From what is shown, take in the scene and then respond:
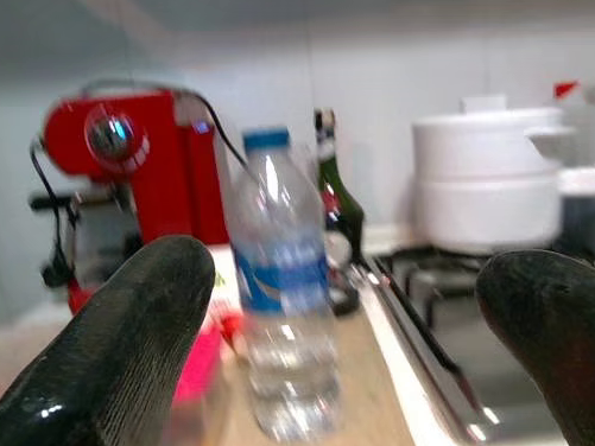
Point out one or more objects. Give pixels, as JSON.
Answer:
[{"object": "dark glass bottle", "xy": [337, 197]}]

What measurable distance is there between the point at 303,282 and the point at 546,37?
73.7 cm

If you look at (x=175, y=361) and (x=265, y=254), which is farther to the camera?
(x=265, y=254)

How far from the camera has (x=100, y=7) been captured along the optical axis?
0.767 m

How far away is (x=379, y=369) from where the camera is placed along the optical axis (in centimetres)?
41.5

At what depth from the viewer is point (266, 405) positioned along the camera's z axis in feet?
1.046

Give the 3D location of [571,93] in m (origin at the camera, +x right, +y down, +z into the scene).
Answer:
(0.424, -0.201, 0.724)

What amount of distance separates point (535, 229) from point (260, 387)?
0.405 metres

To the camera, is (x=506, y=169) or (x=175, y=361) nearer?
(x=175, y=361)

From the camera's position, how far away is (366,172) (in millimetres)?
778

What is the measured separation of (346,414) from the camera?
35.4 centimetres

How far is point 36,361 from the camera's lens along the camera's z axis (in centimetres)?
6.2

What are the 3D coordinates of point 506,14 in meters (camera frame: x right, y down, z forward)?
(0.350, -0.348, 0.791)

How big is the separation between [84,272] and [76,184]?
13.5cm

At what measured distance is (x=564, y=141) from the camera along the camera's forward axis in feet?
1.766

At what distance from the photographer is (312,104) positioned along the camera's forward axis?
30.63 inches

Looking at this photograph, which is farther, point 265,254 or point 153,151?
point 153,151

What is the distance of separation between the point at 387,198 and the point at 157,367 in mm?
731
